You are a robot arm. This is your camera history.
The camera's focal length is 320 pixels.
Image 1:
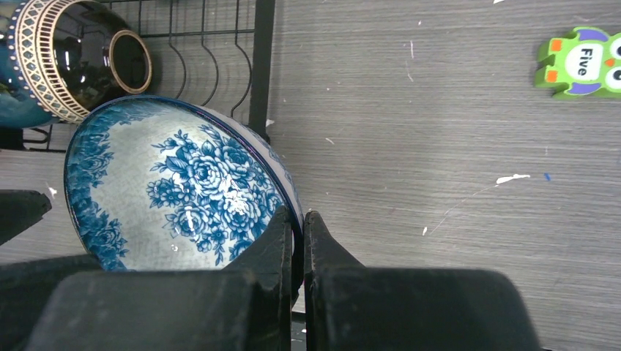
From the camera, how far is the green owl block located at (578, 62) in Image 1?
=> 0.254 m.
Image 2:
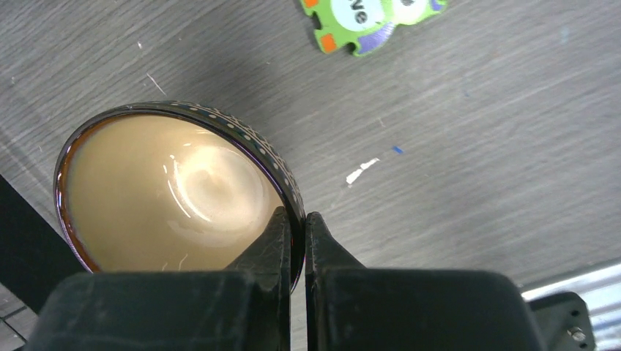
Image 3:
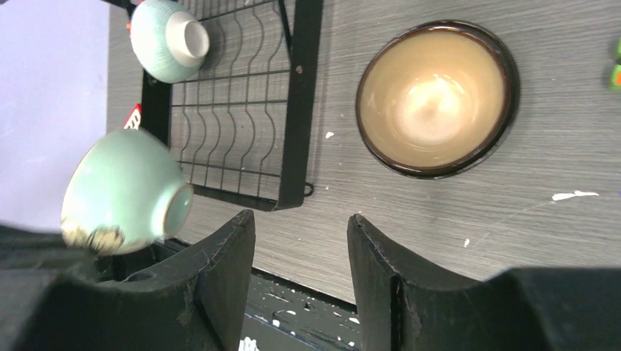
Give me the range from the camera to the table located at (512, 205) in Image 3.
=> 0.270 m.
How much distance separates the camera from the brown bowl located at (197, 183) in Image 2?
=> 0.169 m.
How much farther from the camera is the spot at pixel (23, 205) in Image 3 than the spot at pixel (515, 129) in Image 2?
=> 0.457 m.
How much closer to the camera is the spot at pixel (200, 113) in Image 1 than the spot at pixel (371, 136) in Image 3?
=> 0.142 m.
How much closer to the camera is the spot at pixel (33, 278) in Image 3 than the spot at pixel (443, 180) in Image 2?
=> 0.190 m.
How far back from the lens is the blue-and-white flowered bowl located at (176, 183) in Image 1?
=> 0.177 m.
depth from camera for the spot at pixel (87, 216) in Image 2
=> 0.147 m.
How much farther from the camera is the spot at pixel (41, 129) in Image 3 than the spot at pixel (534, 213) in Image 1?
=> 0.387 m.
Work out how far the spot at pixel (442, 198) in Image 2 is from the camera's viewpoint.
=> 0.229 m.
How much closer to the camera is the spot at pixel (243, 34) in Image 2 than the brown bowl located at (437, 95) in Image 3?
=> 0.088 m.
